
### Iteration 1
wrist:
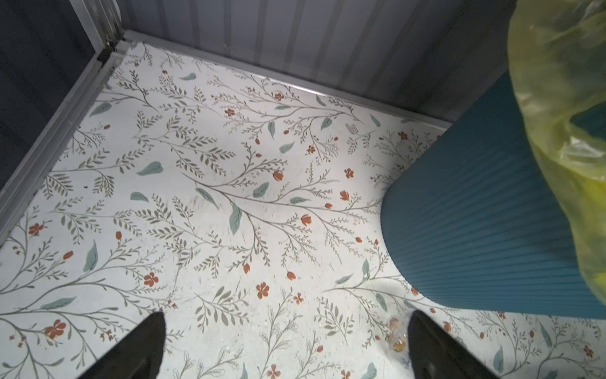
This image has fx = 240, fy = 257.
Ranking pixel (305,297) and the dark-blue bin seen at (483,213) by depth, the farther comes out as pixel (305,297).
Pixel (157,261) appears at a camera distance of 0.28 metres.
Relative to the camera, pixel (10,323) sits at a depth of 0.22 metres.

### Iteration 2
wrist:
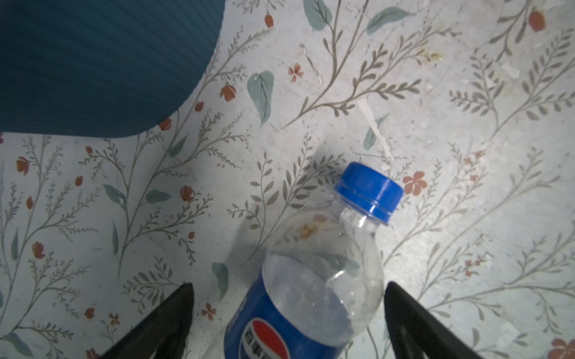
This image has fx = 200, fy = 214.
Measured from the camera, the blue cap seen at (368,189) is 0.09 metres away.

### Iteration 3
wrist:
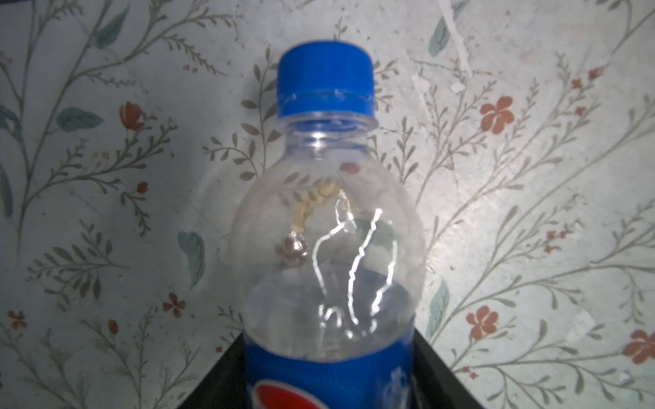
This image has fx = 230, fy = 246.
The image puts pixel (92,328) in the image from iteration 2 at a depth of 0.18 metres.
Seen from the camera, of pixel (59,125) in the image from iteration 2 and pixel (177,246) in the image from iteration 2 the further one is pixel (177,246) in the image from iteration 2.

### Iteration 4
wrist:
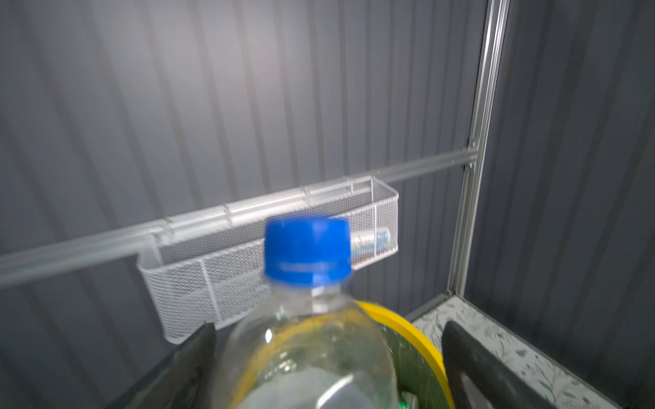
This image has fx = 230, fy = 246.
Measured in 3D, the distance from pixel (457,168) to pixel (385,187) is 0.35 metres.
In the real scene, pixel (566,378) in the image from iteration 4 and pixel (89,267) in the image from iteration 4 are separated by 0.97 metres, point to point.
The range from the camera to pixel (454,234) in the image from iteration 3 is 0.10 metres.
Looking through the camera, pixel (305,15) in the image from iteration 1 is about 0.39 metres away.
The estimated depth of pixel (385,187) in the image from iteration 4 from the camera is 0.44 metres.
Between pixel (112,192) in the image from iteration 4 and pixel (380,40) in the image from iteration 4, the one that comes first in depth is pixel (112,192) in the image from iteration 4.
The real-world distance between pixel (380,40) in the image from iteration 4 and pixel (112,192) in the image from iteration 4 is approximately 0.50 metres.
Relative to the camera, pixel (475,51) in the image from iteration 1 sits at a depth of 0.42 metres.
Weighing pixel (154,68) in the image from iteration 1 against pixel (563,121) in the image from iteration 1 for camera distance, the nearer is pixel (563,121) in the image from iteration 1.
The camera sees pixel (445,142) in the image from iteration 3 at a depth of 0.10 metres.
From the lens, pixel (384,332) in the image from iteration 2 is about 0.13 metres away.
